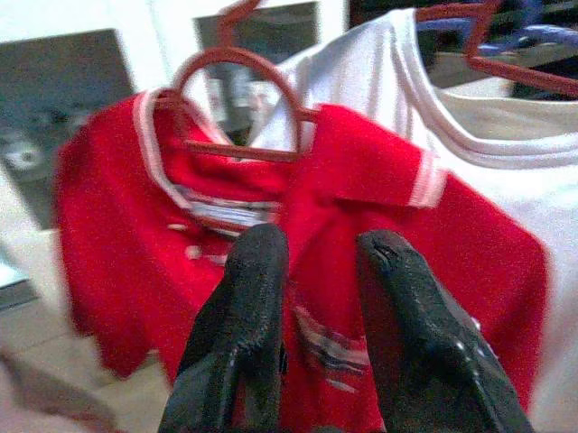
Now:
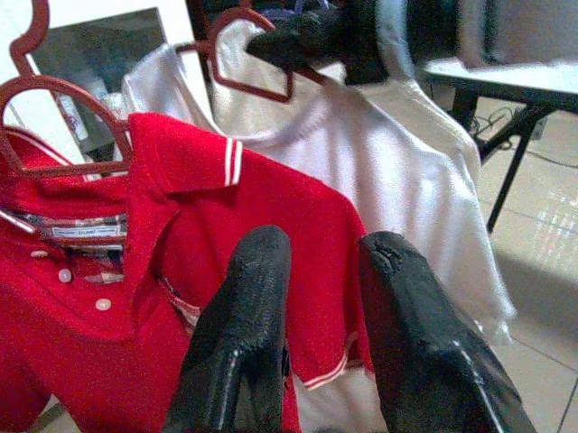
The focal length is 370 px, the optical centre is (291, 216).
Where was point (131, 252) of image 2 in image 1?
hidden
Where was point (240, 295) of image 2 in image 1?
on the gripper
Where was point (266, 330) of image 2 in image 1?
on the gripper
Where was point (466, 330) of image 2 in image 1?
on the gripper
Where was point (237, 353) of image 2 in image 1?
on the gripper
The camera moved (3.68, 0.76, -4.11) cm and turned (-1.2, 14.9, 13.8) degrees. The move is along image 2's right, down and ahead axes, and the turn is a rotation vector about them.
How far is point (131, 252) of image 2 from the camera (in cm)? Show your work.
Match in image 1: hidden, so can't triangulate
Estimated depth ≈ 24.1 cm
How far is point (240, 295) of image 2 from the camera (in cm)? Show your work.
Match in image 1: it moves with the camera, so can't triangulate
Estimated depth ≈ 6.9 cm
